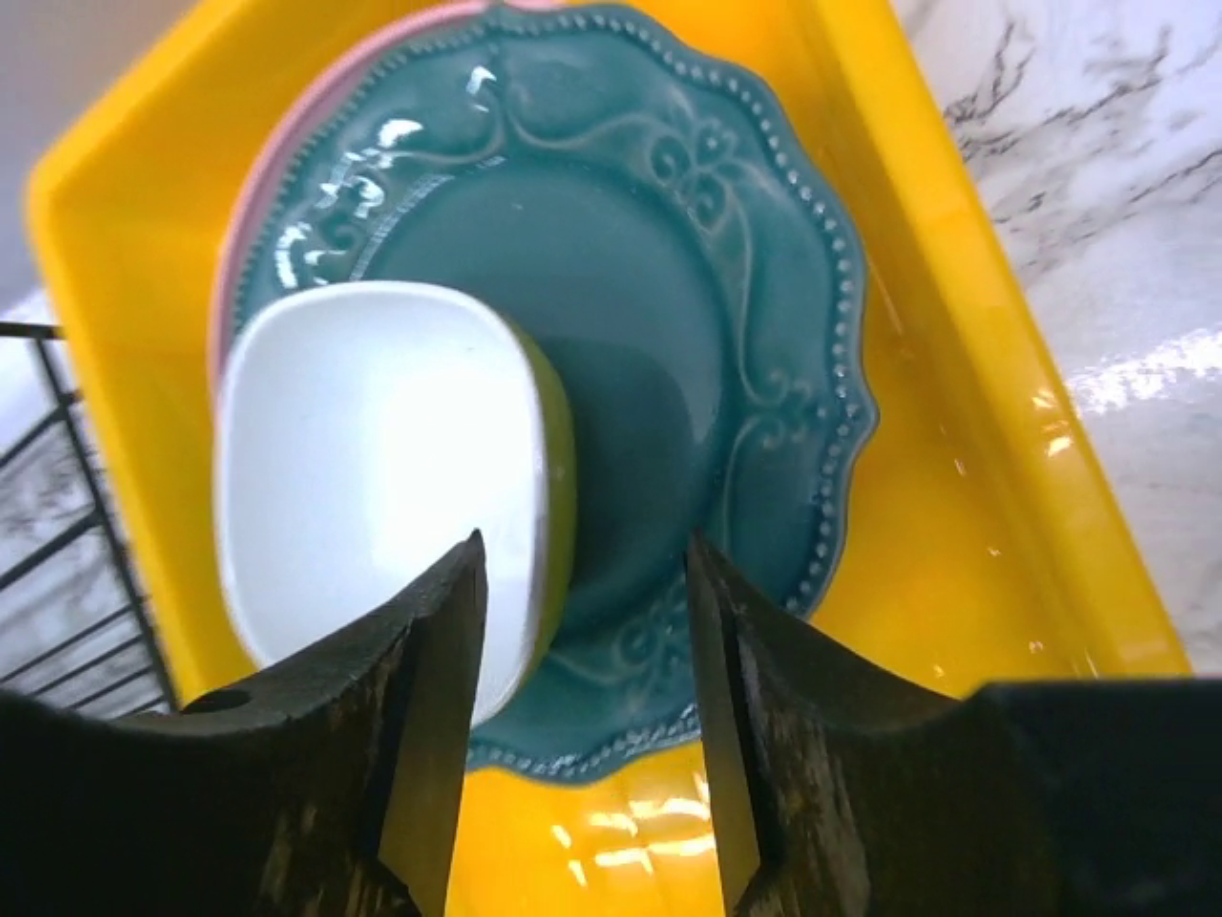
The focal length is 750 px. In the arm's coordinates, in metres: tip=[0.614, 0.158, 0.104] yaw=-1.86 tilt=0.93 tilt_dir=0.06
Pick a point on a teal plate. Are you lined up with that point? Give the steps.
Teal plate: pixel (726, 344)
Spot straight below the gripper: (671, 534)
Gap right in the picture ≈ 0.016 m
Gap up in the picture ≈ 0.048 m
Picture right, in the arm's axes = (cos(yaw), sin(yaw)) = (cos(-1.86), sin(-1.86)) = (-0.285, -0.958)
Picture up, in the arm's axes = (-sin(yaw), cos(yaw)) = (0.958, -0.285)
Move = gap right × picture right + gap up × picture up = 0.016 × (-0.285, -0.958) + 0.048 × (0.958, -0.285) = (0.041, -0.029) m
Target = tip + move = (0.614, 0.158) + (0.041, -0.029) = (0.655, 0.129) m
Length of the move = √(0.041² + (-0.029)²) = 0.050 m
Lined up (within 0.02 m)? 0.050 ≥ 0.02, so no
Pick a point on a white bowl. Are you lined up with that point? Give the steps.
White bowl: pixel (363, 459)
Spot straight below the gripper: (671, 534)
Gap right in the picture ≈ -0.078 m
Gap up in the picture ≈ 0.021 m
Picture right, in the arm's axes = (cos(yaw), sin(yaw)) = (cos(-1.86), sin(-1.86)) = (-0.285, -0.958)
Picture up, in the arm's axes = (-sin(yaw), cos(yaw)) = (0.958, -0.285)
Move = gap right × picture right + gap up × picture up = -0.078 × (-0.285, -0.958) + 0.021 × (0.958, -0.285) = (0.042, 0.069) m
Target = tip + move = (0.614, 0.158) + (0.042, 0.069) = (0.656, 0.227) m
Length of the move = √(0.042² + 0.069²) = 0.081 m
Lined up (within 0.02 m)? 0.081 ≥ 0.02, so no
